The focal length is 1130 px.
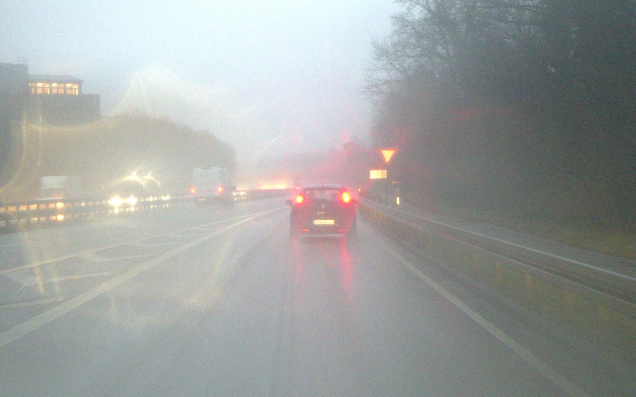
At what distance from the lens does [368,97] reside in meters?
48.0

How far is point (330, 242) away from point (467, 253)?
8.14 meters

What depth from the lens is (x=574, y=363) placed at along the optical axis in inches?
382

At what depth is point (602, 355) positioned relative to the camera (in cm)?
1002

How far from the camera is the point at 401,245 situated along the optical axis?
4807cm

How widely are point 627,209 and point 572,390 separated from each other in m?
24.1

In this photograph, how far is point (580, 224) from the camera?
31.6 m

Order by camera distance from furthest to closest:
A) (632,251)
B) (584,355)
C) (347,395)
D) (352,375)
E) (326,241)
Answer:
(326,241), (632,251), (584,355), (352,375), (347,395)

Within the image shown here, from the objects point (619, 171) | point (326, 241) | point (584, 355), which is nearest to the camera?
point (584, 355)

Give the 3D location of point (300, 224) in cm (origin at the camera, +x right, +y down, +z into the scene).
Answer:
(-38, 72, 2704)

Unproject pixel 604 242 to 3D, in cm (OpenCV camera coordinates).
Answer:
(690, 115, 2712)

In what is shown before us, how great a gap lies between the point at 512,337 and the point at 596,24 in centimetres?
2733

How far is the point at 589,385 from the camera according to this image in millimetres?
8702

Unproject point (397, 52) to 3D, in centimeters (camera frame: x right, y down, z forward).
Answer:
(343, -591, 4763)

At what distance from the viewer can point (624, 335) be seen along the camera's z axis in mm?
10757

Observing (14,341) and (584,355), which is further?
(14,341)

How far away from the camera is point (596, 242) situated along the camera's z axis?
28.0 meters

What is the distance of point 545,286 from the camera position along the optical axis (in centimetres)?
1552

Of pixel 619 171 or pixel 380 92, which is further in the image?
pixel 380 92

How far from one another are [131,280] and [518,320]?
7233 mm

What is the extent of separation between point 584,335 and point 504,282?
18.6ft

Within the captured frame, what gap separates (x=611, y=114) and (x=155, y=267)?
2031 cm

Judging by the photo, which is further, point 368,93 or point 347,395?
point 368,93
